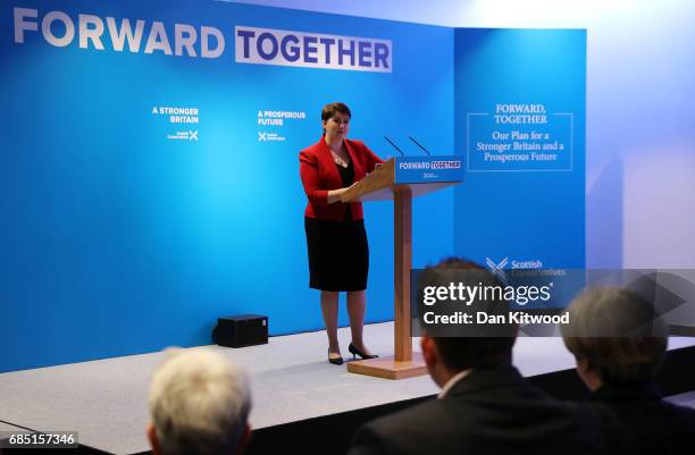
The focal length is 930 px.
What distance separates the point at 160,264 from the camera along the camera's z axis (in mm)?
6234

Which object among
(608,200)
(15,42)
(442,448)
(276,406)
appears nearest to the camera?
(442,448)

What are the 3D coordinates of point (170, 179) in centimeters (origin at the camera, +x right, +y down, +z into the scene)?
(-119, -32, 627)

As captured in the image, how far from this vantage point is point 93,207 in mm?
5922

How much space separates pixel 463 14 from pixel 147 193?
3588 millimetres

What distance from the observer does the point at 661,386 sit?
17.9 ft

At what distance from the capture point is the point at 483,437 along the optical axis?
162 centimetres

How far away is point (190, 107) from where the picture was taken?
6344mm

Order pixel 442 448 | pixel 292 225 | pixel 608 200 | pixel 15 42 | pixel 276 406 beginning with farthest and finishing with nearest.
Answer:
1. pixel 608 200
2. pixel 292 225
3. pixel 15 42
4. pixel 276 406
5. pixel 442 448

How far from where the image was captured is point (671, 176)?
317 inches

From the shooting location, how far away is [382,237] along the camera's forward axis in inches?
289

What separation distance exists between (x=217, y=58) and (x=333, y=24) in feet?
3.32

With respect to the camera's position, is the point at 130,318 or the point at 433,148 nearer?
the point at 130,318

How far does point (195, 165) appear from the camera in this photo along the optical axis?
21.0ft

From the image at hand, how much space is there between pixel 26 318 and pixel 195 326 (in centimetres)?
118

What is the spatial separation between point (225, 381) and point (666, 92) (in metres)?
7.24

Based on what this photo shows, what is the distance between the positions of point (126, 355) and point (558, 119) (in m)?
3.92

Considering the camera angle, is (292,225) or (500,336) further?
(292,225)

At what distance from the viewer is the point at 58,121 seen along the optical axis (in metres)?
5.77

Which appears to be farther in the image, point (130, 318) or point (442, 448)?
point (130, 318)

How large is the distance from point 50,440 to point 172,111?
10.1ft

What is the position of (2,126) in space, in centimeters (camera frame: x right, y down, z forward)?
(-206, -61, 556)

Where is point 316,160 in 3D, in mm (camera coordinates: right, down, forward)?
(-184, -395, 5480)
